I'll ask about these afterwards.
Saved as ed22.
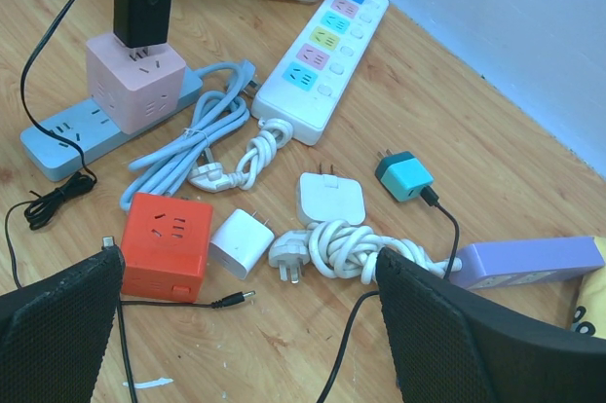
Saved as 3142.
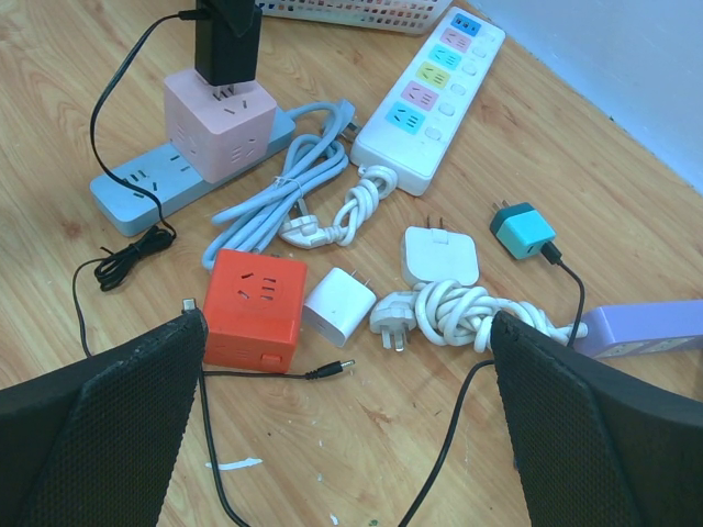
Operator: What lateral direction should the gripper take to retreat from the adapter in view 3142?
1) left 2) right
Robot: 2)
